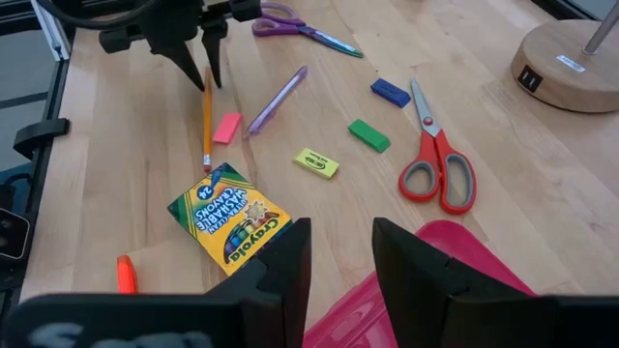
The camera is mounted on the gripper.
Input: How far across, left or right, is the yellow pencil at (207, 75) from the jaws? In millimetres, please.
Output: left 154
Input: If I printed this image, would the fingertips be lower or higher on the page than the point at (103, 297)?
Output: higher
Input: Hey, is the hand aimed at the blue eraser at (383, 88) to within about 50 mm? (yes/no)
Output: no
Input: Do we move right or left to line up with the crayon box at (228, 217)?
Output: left
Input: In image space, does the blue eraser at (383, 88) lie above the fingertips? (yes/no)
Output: yes
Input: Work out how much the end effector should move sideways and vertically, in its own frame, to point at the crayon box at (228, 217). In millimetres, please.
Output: left 85, then down 79
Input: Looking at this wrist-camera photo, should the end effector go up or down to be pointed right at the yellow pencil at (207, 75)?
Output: up
